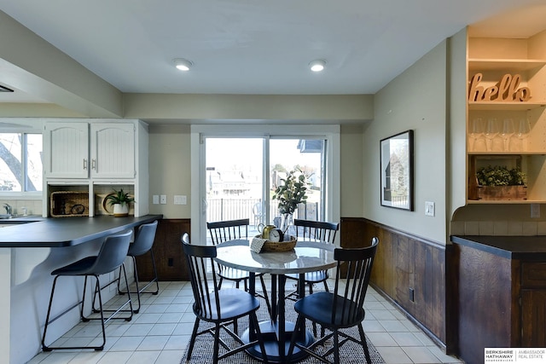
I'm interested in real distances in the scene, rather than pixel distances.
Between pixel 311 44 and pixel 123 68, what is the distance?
1.79 meters

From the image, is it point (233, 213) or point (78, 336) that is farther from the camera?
point (233, 213)

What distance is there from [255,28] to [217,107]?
1.55 m

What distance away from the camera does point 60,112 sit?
347 cm

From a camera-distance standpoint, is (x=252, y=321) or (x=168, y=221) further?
(x=168, y=221)

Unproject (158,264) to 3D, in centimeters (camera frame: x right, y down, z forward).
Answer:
(-151, 109, 365)

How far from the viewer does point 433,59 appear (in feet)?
7.38

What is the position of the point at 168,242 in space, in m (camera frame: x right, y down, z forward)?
(-1.38, 0.80, 3.65)

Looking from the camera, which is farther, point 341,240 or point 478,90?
point 341,240

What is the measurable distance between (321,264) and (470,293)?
1.11m

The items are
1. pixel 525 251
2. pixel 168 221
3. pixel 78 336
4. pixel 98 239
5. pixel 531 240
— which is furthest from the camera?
pixel 168 221

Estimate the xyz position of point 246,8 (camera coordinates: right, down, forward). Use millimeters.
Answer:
(-168, -1086, 1729)

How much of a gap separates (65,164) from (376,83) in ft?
12.2

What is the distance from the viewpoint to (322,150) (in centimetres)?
379

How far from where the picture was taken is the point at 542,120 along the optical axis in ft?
6.63

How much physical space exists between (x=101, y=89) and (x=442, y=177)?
3305 millimetres

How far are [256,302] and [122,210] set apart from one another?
2261mm

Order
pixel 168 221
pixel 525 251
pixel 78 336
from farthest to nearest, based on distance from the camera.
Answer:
pixel 168 221, pixel 78 336, pixel 525 251

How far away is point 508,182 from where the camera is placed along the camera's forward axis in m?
2.03

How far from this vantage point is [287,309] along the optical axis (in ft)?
9.45

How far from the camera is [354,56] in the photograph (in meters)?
2.41

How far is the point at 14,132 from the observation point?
148 inches

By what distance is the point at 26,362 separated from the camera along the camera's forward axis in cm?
200
